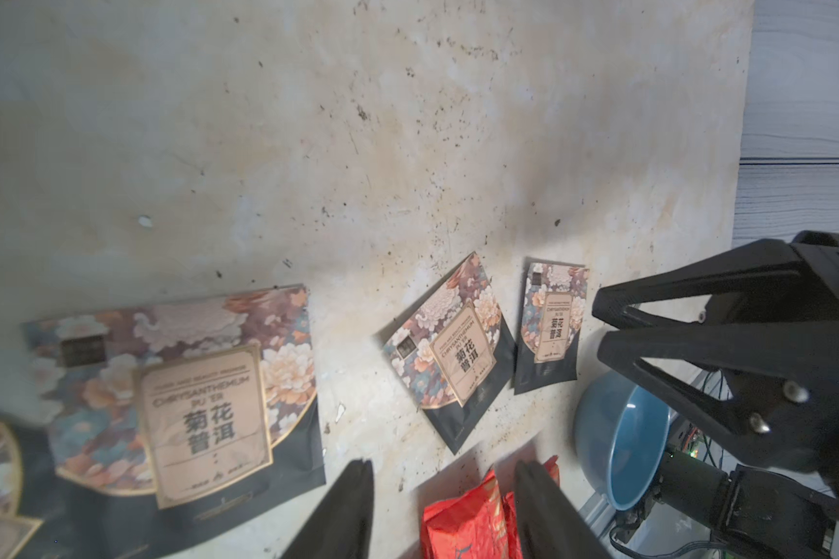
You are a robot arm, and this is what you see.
Would the hand remain short of the beige label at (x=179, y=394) following a 6.5cm forward move along its axis?
A. No
B. Yes
Answer: A
Relative to the gripper, how far over to the left or right is the beige label?
A. right by 9.3cm
B. left by 9.3cm
Answer: B
In the wrist cam view, is the beige label up or down from where the gripper points, and by how much?
Answer: Up by 0.1cm
